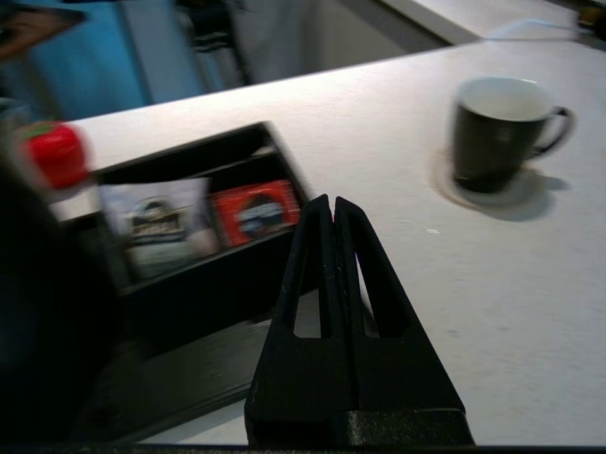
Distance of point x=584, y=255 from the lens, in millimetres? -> Close to 395 mm.
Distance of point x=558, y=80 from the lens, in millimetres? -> Close to 633 mm.
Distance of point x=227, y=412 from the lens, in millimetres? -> Close to 296 mm.
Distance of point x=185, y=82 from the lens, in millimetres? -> Close to 1676 mm.
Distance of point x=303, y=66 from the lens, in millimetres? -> Close to 1751 mm.
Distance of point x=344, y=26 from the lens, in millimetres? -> Close to 1371 mm.
